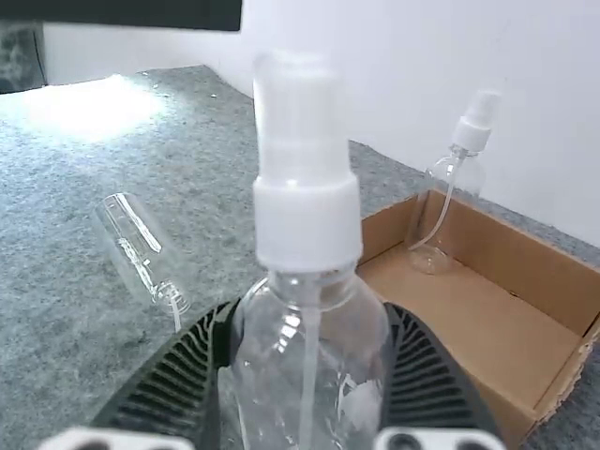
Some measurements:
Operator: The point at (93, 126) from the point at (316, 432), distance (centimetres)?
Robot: 51.0 cm.
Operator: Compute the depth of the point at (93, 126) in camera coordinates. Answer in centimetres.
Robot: 51.1 cm.
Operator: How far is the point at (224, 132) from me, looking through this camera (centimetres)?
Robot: 54.8 cm.
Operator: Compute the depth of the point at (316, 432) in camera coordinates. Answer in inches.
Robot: 4.3 in.
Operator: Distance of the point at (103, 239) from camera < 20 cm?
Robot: No.
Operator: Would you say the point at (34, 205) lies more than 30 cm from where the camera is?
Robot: Yes.
